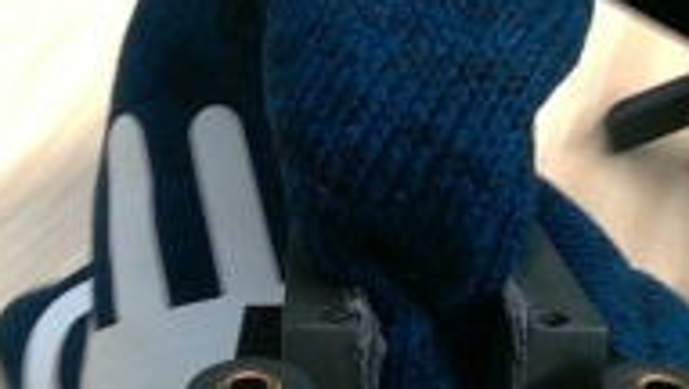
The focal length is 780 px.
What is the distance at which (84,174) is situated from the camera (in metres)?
0.24

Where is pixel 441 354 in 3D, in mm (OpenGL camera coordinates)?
(11, -18, -87)

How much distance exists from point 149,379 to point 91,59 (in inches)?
6.81

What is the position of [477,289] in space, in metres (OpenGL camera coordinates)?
(0.015, -0.011, -0.086)

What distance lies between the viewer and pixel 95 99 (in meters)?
0.27

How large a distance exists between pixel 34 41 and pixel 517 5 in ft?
0.76

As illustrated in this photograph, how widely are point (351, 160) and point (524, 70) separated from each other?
0.071 feet

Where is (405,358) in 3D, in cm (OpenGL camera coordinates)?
(0.7, -1.8, -8.6)

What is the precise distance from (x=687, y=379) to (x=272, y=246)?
75 millimetres

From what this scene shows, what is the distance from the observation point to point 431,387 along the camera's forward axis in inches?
3.37

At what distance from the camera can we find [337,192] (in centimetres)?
8.3

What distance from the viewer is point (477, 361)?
0.292 ft

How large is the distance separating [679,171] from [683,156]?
0.01m

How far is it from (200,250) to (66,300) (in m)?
0.07

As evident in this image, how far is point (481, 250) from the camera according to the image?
8.4cm

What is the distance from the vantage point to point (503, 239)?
0.09m

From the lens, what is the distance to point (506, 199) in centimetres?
8.4

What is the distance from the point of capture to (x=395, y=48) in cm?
8.4
